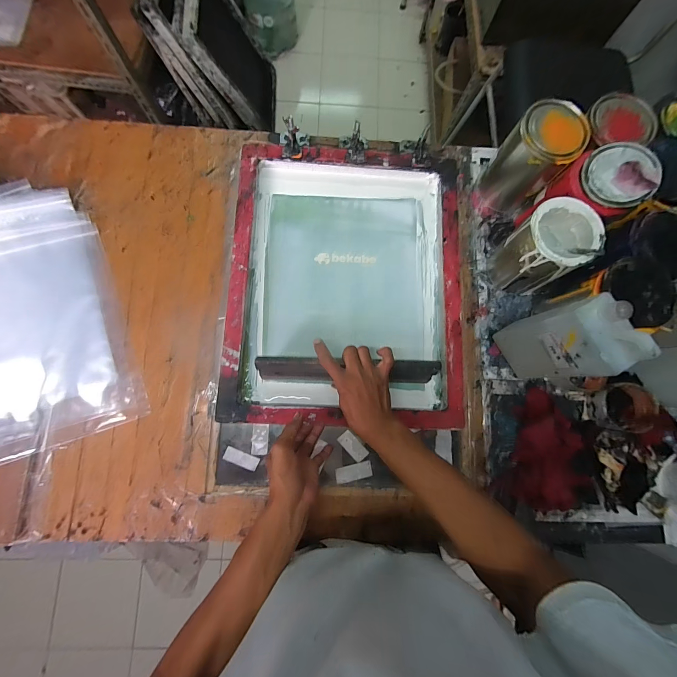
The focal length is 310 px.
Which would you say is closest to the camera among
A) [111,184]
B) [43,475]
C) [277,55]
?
[43,475]

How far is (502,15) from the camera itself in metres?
0.853

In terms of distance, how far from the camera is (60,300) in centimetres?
52.6

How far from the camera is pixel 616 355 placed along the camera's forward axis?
378mm

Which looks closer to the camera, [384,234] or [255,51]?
[384,234]

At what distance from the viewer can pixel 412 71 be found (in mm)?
1489

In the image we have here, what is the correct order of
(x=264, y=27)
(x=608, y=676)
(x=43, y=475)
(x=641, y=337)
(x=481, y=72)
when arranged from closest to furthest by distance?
1. (x=608, y=676)
2. (x=641, y=337)
3. (x=43, y=475)
4. (x=481, y=72)
5. (x=264, y=27)

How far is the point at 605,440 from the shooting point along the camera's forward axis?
0.529m

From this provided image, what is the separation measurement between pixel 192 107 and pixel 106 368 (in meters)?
1.324

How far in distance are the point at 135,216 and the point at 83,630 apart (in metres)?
1.418

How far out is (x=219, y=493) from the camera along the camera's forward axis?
50.7cm

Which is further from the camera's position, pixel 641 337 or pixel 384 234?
pixel 384 234

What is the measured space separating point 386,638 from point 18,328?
0.683 m

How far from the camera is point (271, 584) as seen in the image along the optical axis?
0.353 metres

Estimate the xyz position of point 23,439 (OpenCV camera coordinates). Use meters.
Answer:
(-0.500, 0.161, 0.488)

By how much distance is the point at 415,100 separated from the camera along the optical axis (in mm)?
1496

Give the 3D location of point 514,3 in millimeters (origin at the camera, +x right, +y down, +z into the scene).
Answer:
(468, -895, 820)

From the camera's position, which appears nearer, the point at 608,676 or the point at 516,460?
the point at 608,676

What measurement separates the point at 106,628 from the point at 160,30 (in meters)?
2.026

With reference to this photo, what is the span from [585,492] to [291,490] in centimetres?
51.0

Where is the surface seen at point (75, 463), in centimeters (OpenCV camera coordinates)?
(-42.7, 20.3, 49.9)

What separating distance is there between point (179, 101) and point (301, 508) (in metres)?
1.668

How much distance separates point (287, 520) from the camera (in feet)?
1.239
